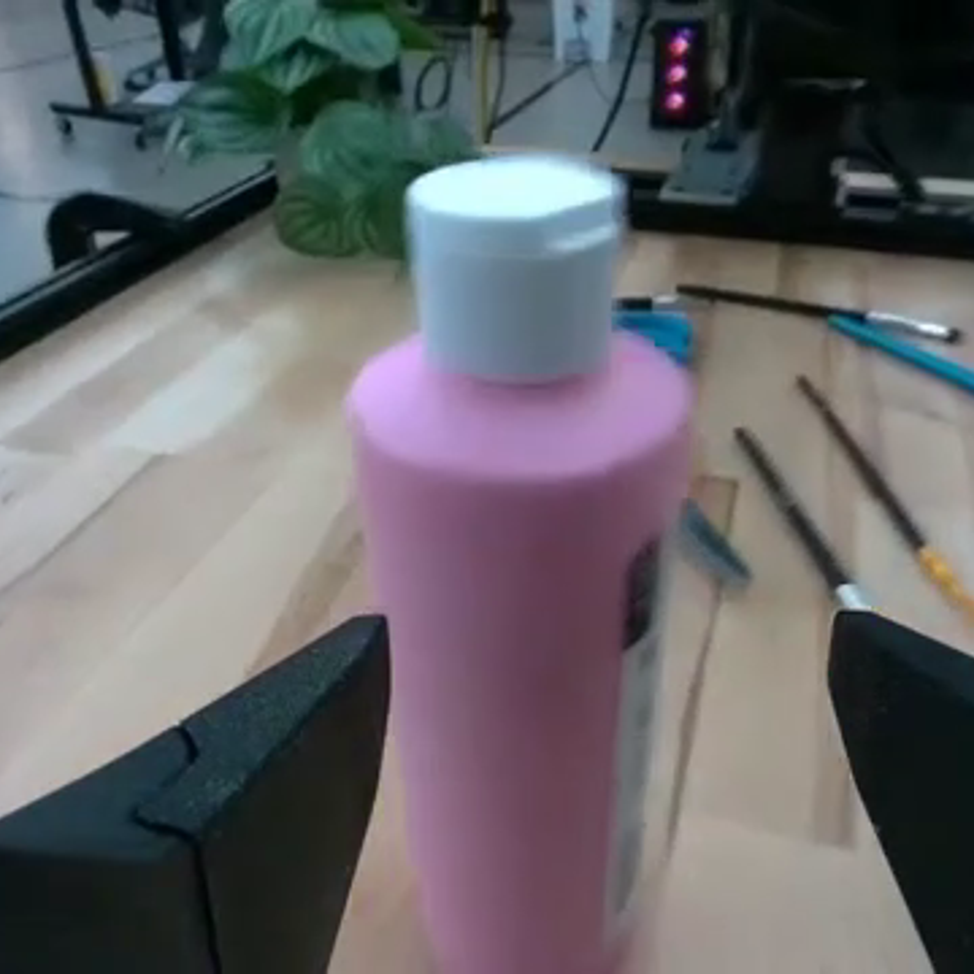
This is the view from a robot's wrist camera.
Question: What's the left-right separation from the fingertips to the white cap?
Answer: Left 0.5 in.

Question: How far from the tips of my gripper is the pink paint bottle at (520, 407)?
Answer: 1.3 in.

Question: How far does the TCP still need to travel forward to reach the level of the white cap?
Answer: 0.4 in.

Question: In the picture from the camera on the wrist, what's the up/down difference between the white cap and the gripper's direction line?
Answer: Up 2.0 in.

